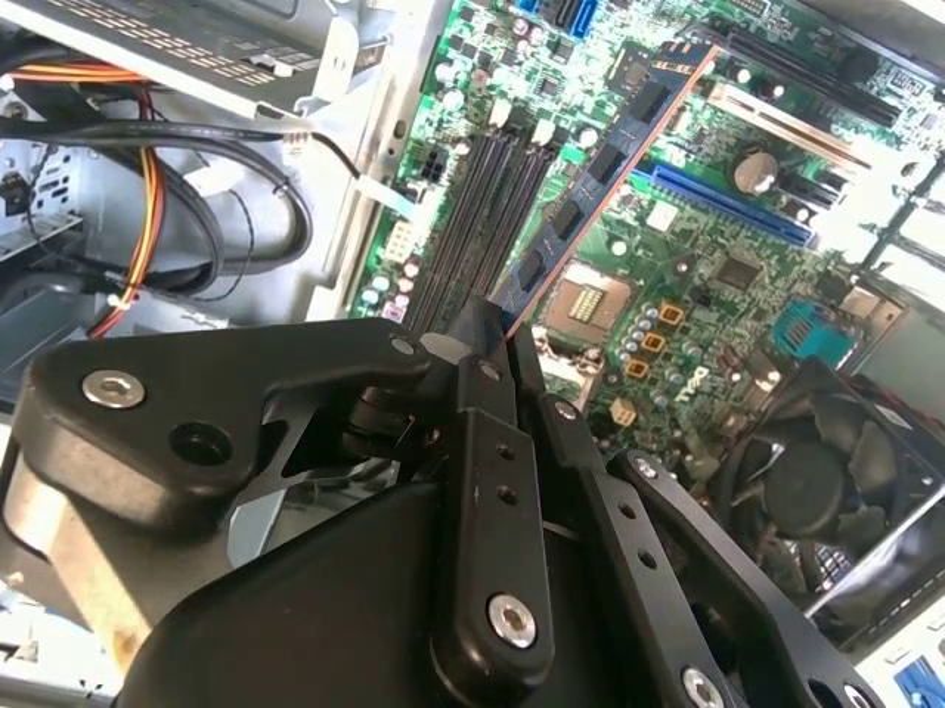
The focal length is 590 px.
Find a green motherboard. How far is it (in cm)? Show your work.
Location: (740, 229)
Endpoints: (418, 110), (845, 286)
Size in pixels = sqrt((845 - 418)^2 + (286 - 110)^2) = 462 px
True size: about 23.2 cm
Depth = focal length * true size / size in pixels = 590 * 23.2 / 462 = 29.6 cm
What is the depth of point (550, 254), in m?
0.148
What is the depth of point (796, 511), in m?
0.257
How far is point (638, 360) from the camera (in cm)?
32.8
